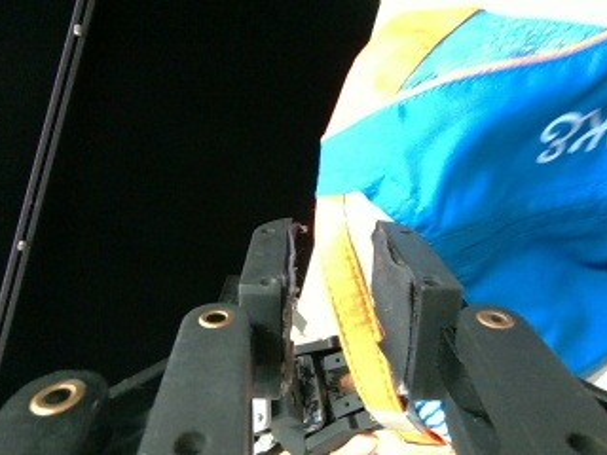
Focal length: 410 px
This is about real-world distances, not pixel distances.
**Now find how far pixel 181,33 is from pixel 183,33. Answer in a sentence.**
distance from pixel 183,33 to pixel 181,33 is roughly 5 mm

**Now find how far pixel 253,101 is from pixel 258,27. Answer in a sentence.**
distance from pixel 258,27 to pixel 253,101 is roughly 194 mm

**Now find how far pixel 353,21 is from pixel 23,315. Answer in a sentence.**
distance from pixel 23,315 to pixel 353,21 is roughly 1178 mm

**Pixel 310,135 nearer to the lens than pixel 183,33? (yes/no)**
no

